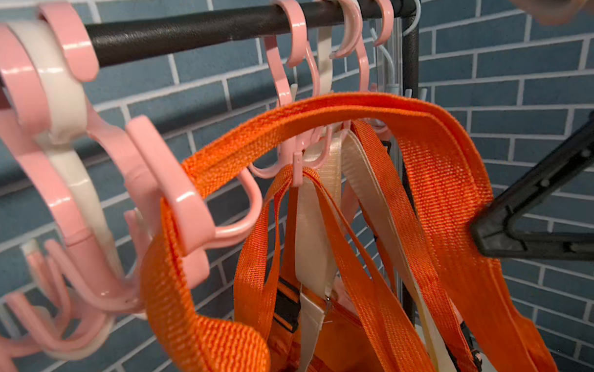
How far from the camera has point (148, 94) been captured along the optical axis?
1.082 ft

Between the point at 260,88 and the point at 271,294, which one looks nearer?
the point at 271,294

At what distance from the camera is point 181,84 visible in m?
0.355

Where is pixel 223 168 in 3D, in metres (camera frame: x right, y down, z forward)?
(-0.025, -0.005, 0.107)

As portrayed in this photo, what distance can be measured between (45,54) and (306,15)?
0.169 m

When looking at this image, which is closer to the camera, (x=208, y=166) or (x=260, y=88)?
(x=208, y=166)

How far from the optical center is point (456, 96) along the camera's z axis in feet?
1.995

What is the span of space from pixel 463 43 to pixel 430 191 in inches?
20.14

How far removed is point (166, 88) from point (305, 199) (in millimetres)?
194

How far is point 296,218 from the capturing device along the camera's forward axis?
29.5 cm

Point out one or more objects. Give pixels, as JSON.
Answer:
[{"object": "pink hook", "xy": [175, 195]}]

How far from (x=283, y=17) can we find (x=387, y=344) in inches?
9.73

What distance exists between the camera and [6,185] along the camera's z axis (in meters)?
0.244

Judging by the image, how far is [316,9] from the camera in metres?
0.234

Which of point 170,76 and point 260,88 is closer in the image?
point 170,76

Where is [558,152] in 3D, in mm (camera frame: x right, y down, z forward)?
(98, -11, 137)

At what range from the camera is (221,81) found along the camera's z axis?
15.52 inches

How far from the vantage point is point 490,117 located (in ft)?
1.925
